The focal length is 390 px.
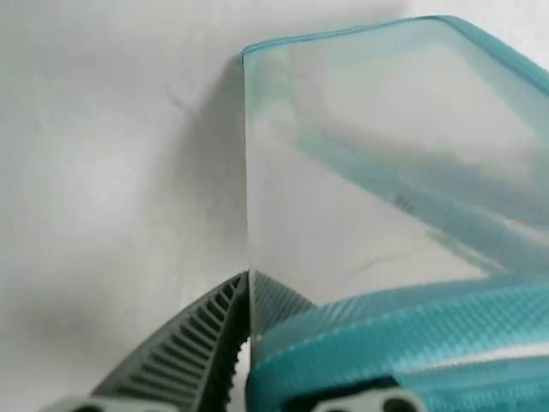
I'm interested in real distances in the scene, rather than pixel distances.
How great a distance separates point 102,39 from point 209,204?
0.386ft

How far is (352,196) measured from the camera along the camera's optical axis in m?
0.180

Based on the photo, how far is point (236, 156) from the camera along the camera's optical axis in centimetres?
24.7

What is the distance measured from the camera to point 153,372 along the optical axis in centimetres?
7.1

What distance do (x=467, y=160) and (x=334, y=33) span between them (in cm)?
10.0

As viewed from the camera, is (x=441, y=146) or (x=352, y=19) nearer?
(x=441, y=146)

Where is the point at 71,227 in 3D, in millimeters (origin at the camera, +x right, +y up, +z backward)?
(-133, -12, -256)

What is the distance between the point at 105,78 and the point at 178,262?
0.406ft

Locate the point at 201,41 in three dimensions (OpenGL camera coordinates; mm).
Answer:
(-44, 100, -233)

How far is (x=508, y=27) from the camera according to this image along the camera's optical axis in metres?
0.231

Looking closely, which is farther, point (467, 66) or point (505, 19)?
point (505, 19)

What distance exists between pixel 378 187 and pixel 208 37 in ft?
0.450

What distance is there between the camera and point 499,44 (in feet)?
0.729

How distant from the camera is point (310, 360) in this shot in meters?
0.060

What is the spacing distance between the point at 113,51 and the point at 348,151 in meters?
0.156

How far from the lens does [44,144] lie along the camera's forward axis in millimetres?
245

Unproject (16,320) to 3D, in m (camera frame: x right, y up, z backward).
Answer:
(-0.179, -0.078, -0.270)

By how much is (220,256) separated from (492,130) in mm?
174

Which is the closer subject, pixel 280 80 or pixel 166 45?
pixel 280 80

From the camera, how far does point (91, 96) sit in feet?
0.786

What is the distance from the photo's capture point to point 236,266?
0.858 ft
